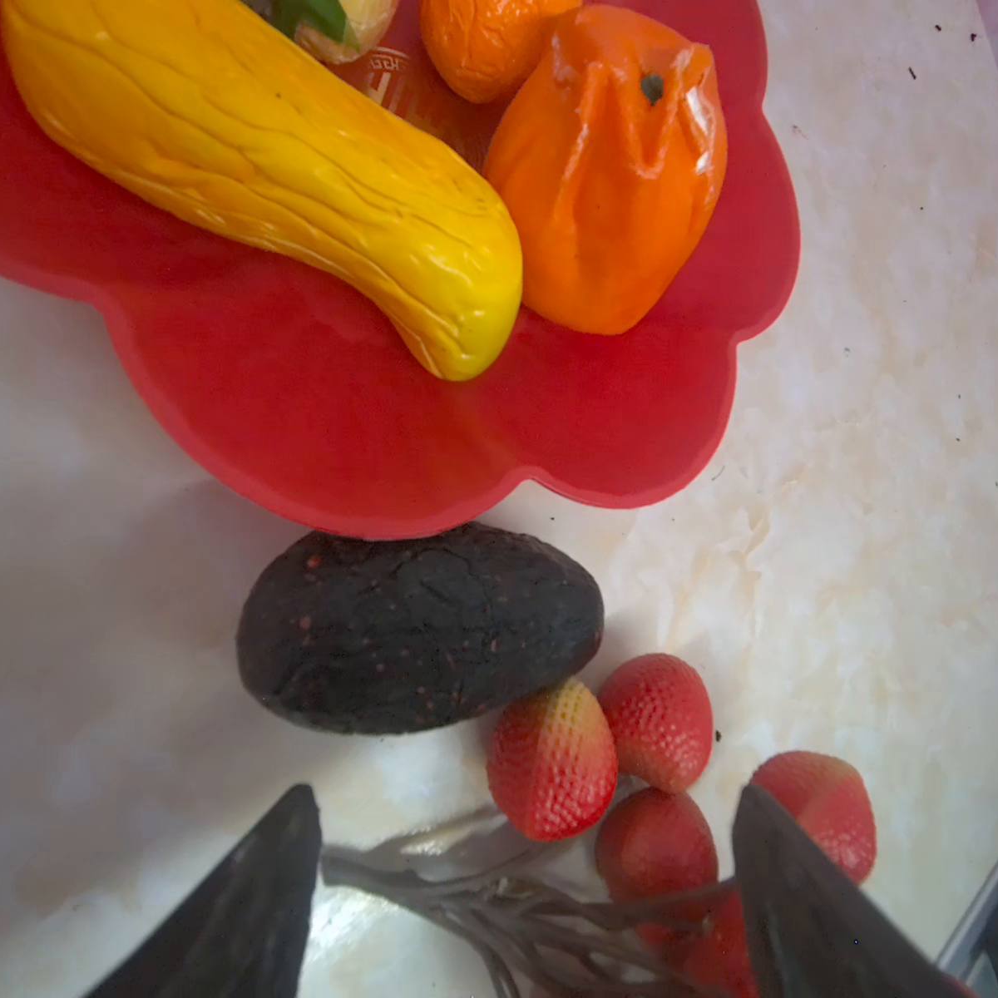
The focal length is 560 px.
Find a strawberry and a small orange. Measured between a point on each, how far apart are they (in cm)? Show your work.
Strawberry: pixel (550, 750), depth ≈ 14.3 cm
Small orange: pixel (484, 39), depth ≈ 16.2 cm
Gap in the image plane ≈ 18.5 cm
Depth gap = 16.2 − 14.3 = 1.9 cm
Total distance = √(gap in the image plane² + depth gap²) = √(18.5² + 1.9²) = 18.6 cm
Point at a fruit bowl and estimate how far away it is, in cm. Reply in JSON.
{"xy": [273, 372], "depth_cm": 12.8}
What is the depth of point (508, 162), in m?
0.155
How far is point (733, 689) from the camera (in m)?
0.220
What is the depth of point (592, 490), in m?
0.139
